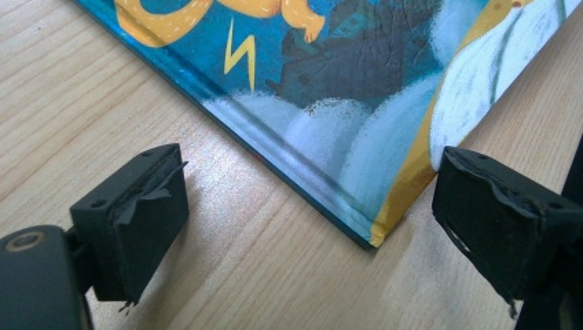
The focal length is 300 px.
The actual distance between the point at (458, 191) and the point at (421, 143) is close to 0.023 meters.
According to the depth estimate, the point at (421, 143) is 0.101 meters from the camera.
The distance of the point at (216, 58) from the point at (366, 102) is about 0.060 meters.
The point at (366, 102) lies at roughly 0.103 meters from the camera.
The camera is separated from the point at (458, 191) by 0.083 meters.
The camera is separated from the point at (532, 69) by 0.143 meters.
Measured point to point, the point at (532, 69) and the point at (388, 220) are 0.114 meters apart.
